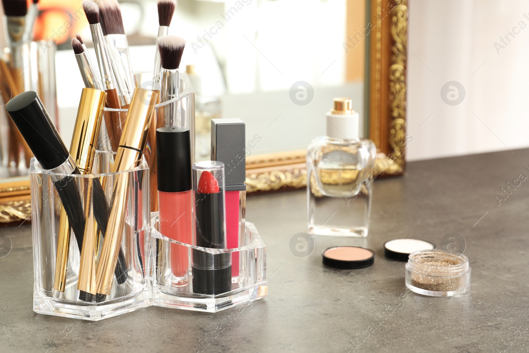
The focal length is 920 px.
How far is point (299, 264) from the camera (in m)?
0.63
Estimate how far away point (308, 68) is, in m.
0.82
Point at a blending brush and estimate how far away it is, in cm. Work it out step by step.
Position in the image: (166, 93)
Endpoints: (152, 210), (175, 37)
Size in pixels = sqrt((175 - 152)^2 + (210 - 37)^2) = 175 px
Actual size ≈ 10.5 cm
Distance from the camera = focal length * actual size / size in pixels = 920 * 10.5 / 175 = 55.2 cm
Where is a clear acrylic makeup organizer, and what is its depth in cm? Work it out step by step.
Position in the image: (137, 247)
Endpoints: (34, 222), (266, 278)
Size in pixels = sqrt((266 - 34)^2 + (278 - 222)^2) = 239 px
Actual size ≈ 14.2 cm
Distance from the camera = focal length * actual size / size in pixels = 920 * 14.2 / 239 = 54.7 cm
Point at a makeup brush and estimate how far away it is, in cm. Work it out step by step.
Position in the image: (105, 74)
Endpoints: (91, 1), (115, 150)
Size in pixels = sqrt((115 - 91)^2 + (150 - 1)^2) = 151 px
Actual size ≈ 9.2 cm
Distance from the camera = focal length * actual size / size in pixels = 920 * 9.2 / 151 = 56.1 cm
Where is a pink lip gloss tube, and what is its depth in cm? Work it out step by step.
Position in the image: (233, 178)
Endpoints: (227, 119), (238, 275)
Size in pixels = sqrt((238 - 227)^2 + (275 - 119)^2) = 156 px
Actual size ≈ 9.4 cm
Distance from the camera = focal length * actual size / size in pixels = 920 * 9.4 / 156 = 55.4 cm
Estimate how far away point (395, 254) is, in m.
0.63
